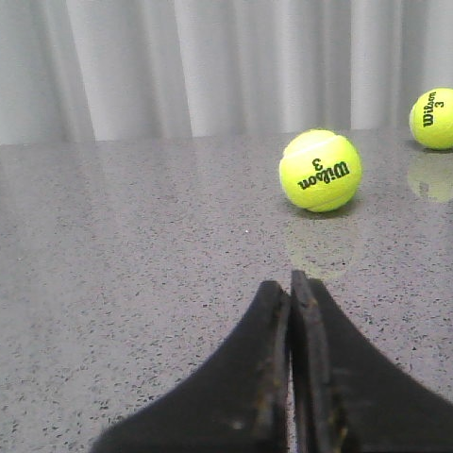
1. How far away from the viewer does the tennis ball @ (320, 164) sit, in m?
Estimated at 0.357 m.
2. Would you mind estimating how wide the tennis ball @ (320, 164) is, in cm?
Something like 6.4 cm.
